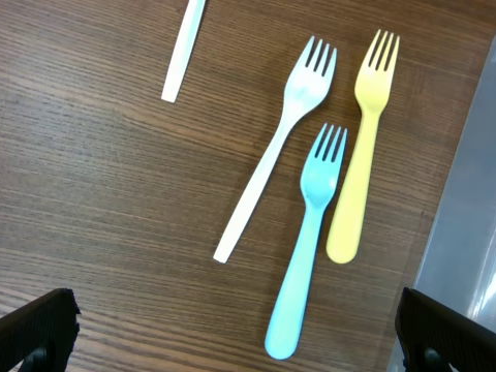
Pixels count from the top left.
Splitting the picture with one vertical line so the pale-yellow plastic fork near (376,71) and the white handle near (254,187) land on different sides, which side gets the white handle: left or right?
Answer:
left
If the photo were flipped horizontally, which side would the pale-yellow plastic fork near (376,71) be on, left or right?
Answer:
left
Which of the white fork near (310,81) or the white handle leaves more empty space between itself and the bottom of the image?
Answer:
the white fork
If you spun the picture half a turn, which of the white fork near (310,81) or the white handle would sit higher in the frame?
Answer:
the white handle
